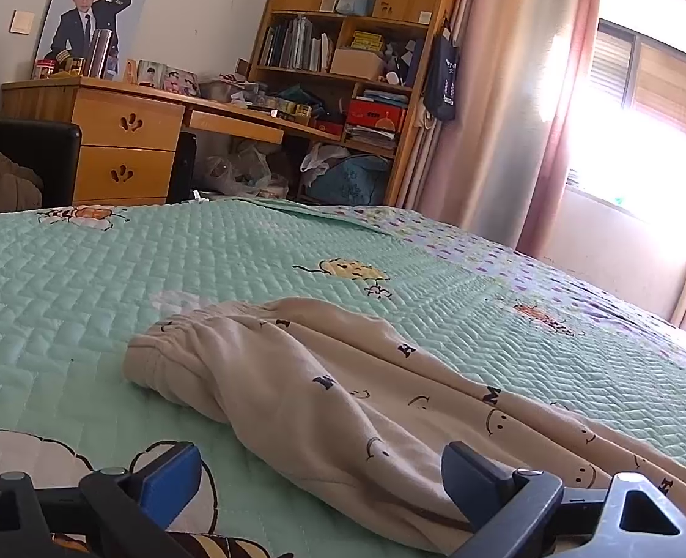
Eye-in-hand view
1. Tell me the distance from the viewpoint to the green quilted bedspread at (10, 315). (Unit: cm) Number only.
22.4
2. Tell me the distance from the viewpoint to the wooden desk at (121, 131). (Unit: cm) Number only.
115.3
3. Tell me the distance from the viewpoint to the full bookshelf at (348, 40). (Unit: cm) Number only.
216.6
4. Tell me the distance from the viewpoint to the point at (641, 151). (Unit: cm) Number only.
241.8
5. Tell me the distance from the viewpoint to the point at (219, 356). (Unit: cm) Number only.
19.6
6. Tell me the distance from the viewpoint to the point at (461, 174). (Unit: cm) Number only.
218.1
